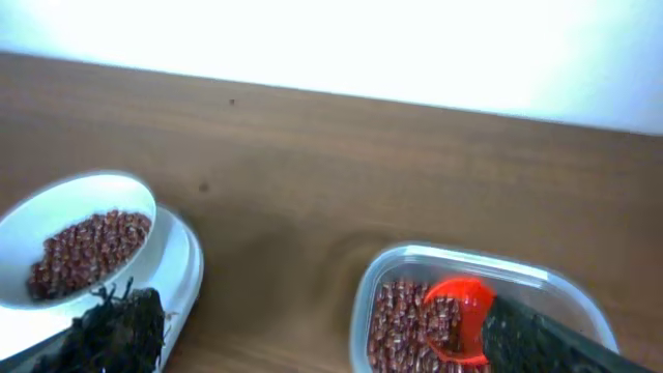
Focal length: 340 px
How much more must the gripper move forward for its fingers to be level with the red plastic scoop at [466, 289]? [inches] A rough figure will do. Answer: 5 in
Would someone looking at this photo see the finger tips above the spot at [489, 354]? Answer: yes
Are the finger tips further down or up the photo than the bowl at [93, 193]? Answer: down
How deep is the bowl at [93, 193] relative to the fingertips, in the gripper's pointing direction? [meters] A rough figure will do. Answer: 0.19 m
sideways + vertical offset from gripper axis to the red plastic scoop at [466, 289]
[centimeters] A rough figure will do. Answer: 10 cm to the right / 11 cm down
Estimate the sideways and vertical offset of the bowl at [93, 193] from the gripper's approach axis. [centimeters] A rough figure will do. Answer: 21 cm to the left / 6 cm down
